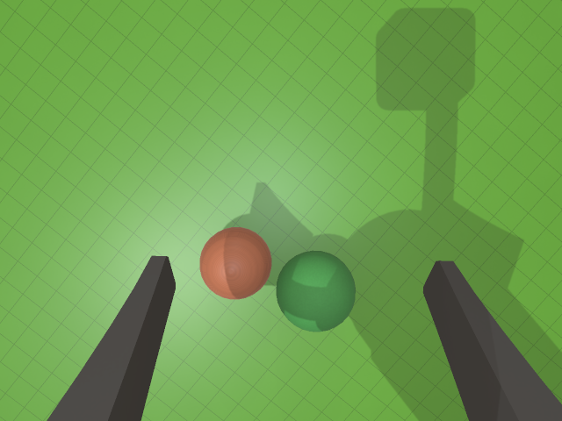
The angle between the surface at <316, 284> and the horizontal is 24 deg.
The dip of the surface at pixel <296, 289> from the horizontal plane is 36 deg.
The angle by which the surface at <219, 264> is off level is 21 deg.
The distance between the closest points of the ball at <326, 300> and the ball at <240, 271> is 5 mm.
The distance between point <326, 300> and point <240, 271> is 41 mm.
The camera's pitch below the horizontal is 86 deg.
